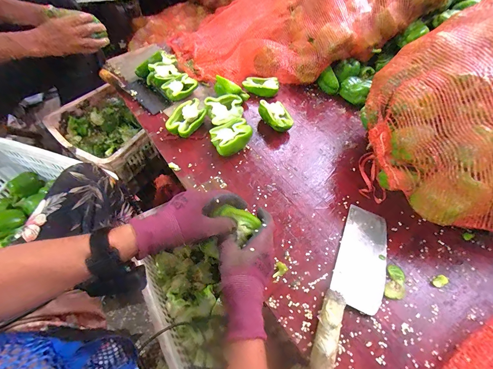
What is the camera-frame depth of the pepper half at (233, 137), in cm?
62.7
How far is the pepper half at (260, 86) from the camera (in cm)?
77.9
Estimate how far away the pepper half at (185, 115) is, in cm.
68.1
